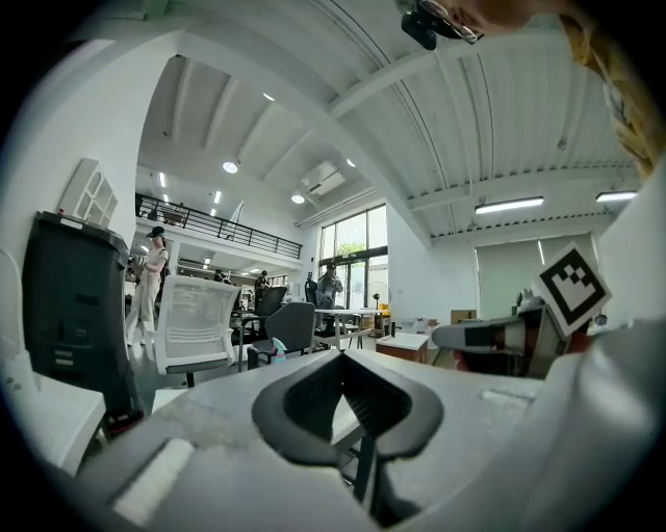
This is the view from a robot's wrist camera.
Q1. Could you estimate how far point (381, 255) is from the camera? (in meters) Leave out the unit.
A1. 4.7

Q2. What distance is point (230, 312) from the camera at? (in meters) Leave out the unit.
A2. 0.9

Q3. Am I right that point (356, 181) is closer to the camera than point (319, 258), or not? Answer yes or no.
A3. yes

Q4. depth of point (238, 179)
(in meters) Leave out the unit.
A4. 5.1

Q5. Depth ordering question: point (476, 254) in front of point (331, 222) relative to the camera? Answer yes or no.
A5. yes

